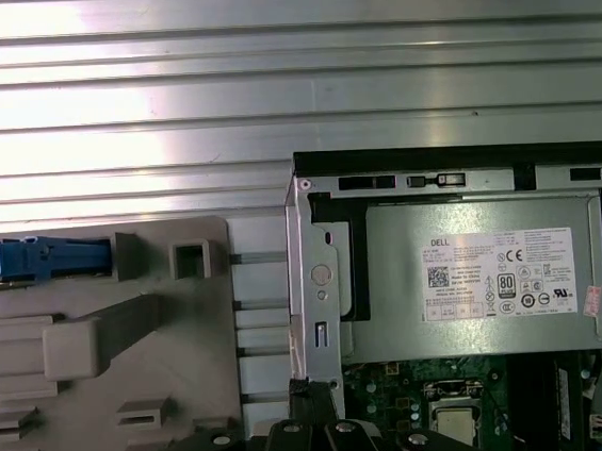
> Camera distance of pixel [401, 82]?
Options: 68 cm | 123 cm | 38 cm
38 cm
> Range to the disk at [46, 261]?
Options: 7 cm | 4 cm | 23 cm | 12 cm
23 cm
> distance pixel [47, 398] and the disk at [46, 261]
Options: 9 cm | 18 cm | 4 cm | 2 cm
18 cm
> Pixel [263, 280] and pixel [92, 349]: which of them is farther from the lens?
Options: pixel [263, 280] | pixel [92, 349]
pixel [263, 280]
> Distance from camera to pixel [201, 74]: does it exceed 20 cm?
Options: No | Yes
Yes
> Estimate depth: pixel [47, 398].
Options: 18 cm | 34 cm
34 cm
